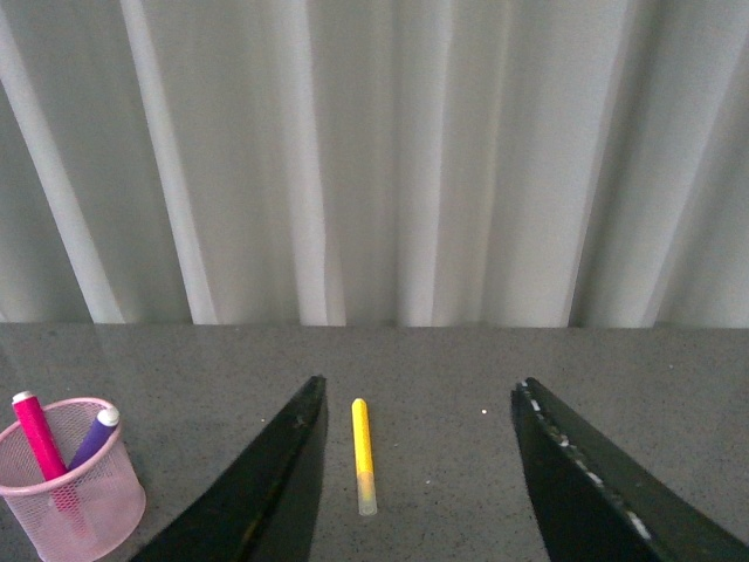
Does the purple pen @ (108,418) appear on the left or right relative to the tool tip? For the purple pen @ (108,418), it's left.
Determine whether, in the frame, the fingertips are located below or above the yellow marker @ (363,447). In the frame, the fingertips are above the yellow marker @ (363,447).
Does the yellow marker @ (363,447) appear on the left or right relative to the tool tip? For the yellow marker @ (363,447), it's left.
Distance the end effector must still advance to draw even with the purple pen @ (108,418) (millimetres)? Roughly 165 mm ahead of the tips.
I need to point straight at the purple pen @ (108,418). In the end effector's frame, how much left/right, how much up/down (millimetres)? Go 202 mm left and 181 mm down.
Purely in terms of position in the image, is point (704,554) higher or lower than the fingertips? Point (704,554) is lower in the image.
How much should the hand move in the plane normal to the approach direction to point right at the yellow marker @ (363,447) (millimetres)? Go 20 mm left and 291 mm down.
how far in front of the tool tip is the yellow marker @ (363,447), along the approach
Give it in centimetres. Something like 23.6 cm.
